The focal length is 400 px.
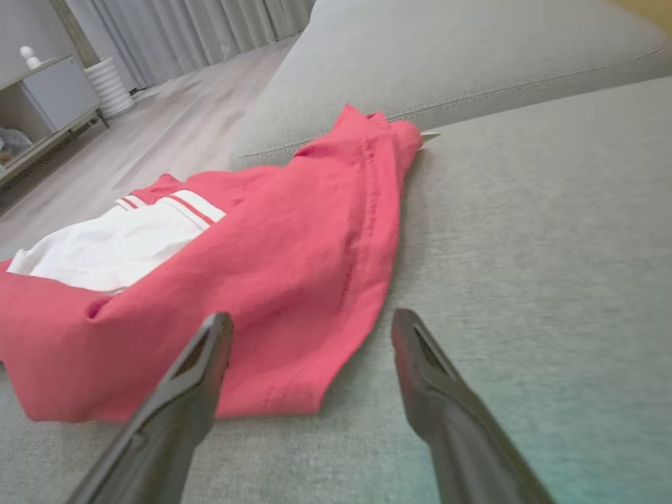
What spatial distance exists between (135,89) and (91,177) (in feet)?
6.853

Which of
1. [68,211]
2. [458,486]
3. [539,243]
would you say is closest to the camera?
[458,486]

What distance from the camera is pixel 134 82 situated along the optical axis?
11.603 feet

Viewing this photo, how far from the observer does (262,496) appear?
12.1 centimetres

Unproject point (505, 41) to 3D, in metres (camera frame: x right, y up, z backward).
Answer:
(0.194, 0.243, -0.491)

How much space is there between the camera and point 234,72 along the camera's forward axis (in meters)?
2.815

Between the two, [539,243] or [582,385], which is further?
[539,243]

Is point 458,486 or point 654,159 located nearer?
point 458,486

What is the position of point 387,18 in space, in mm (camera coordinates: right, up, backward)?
(86, 397, -716)

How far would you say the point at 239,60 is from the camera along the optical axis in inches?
123.64

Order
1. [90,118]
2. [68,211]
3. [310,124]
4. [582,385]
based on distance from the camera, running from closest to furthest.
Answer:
[582,385] → [310,124] → [68,211] → [90,118]

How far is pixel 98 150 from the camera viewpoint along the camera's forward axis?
2.307 meters

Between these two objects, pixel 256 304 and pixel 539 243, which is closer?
pixel 256 304

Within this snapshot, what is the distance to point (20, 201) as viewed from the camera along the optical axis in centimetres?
197.6

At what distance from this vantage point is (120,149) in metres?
2.152

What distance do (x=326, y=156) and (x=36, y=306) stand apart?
164 mm

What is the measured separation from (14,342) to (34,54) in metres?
3.159

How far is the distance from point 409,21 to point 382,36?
0.055m

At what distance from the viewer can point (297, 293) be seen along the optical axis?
16.1cm

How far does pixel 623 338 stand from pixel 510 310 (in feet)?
0.116

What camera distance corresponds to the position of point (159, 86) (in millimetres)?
3374

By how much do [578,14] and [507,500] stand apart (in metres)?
0.620

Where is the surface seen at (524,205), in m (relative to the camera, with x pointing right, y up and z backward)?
(0.091, 0.022, -0.201)
